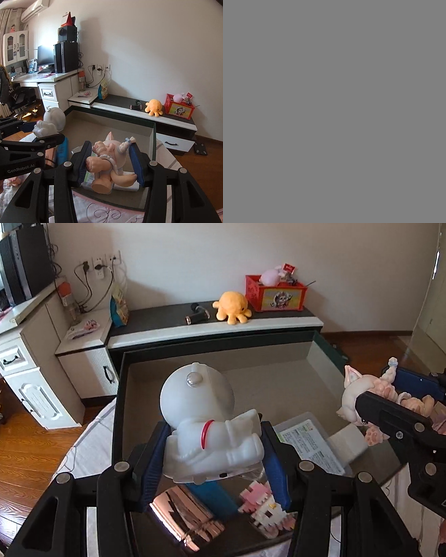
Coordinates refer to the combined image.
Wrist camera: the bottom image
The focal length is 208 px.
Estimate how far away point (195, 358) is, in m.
0.274
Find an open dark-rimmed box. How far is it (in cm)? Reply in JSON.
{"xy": [217, 360], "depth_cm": 28.4}
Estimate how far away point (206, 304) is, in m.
1.203
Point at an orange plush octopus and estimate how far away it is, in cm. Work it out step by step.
Location: (232, 308)
Opposite edges: (226, 291), (237, 323)
Size in pixels = sqrt((237 - 226)^2 + (323 - 291)^2) = 34 px
Actual size ≈ 17.5 cm
Depth = focal length * actual size / size in pixels = 208 * 17.5 / 34 = 107.1 cm
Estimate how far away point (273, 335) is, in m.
0.280
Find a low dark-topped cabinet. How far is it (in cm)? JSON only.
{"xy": [217, 320], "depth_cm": 105.4}
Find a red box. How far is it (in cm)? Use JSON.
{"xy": [274, 295], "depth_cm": 108.3}
